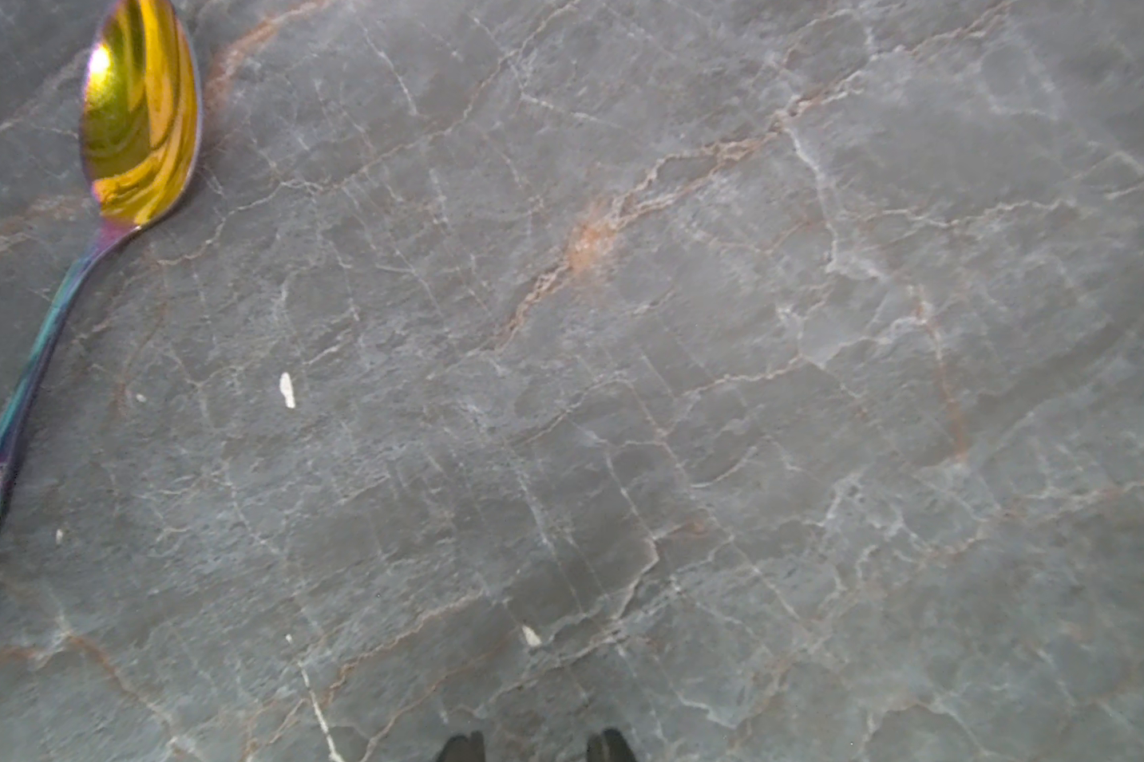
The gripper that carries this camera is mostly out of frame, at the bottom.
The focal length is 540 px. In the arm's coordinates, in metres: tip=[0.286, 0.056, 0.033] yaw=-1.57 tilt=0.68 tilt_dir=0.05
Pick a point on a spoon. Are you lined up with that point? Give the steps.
Spoon: at (137, 131)
Going straight down, the gripper lands at: (544, 721)
Error right in the picture ≈ -0.101 m
Error up in the picture ≈ 0.130 m
Picture right, in the arm's axes = (cos(yaw), sin(yaw)) = (cos(-1.57), sin(-1.57)) = (0.001, -1.000)
Picture up, in the arm's axes = (-sin(yaw), cos(yaw)) = (1.000, 0.001)
Move = error right × picture right + error up × picture up = -0.101 × (0.001, -1.000) + 0.130 × (1.000, 0.001) = (0.130, 0.101) m
Goal = tip + move = (0.286, 0.056) + (0.130, 0.101) = (0.416, 0.157) m
Length of the move = √(0.130² + 0.101²) = 0.165 m
Lined up (within 0.02 m)? 0.165 ≥ 0.02, so no
